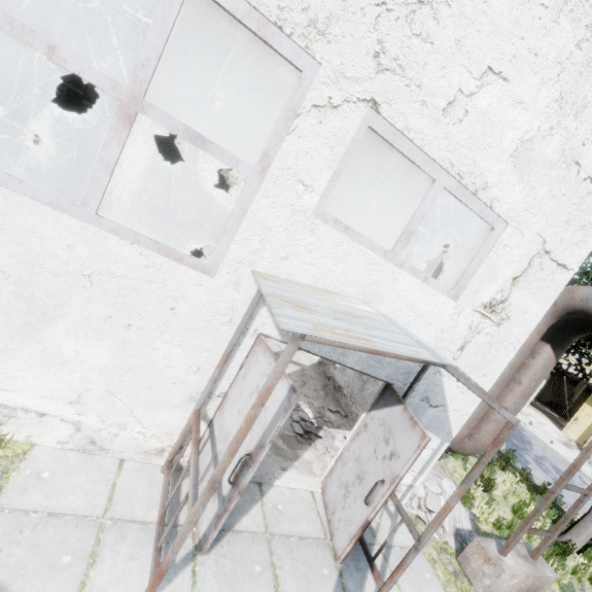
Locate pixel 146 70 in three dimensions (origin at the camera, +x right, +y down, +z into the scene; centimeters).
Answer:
(-135, -204, 282)

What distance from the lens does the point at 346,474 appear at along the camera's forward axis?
482 centimetres

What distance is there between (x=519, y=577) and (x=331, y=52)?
8.05m

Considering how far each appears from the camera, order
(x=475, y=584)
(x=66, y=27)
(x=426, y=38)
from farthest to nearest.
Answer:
1. (x=66, y=27)
2. (x=475, y=584)
3. (x=426, y=38)

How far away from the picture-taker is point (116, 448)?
158 inches

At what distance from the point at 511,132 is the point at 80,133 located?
13.5m

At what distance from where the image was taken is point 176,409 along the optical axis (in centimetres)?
405

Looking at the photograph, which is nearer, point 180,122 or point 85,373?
point 180,122

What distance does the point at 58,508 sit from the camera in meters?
3.26

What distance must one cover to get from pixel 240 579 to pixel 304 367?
6.26 metres

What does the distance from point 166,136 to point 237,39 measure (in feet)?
41.3

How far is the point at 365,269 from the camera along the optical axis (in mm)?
4061

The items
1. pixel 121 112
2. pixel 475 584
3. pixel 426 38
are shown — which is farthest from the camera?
pixel 475 584

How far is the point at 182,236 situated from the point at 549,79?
10119 millimetres

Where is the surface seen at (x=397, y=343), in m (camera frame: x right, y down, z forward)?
(0.92, 0.43, 2.81)

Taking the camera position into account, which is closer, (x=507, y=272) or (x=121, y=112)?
(x=121, y=112)

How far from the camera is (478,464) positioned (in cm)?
362

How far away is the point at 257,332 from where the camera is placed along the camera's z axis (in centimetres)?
397

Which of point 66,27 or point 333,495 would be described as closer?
point 333,495

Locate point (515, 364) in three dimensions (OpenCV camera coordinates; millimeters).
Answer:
(4416, 1366, 6174)

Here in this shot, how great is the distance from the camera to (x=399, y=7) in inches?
123

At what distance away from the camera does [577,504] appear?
5359 mm

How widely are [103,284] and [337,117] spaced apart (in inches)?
121
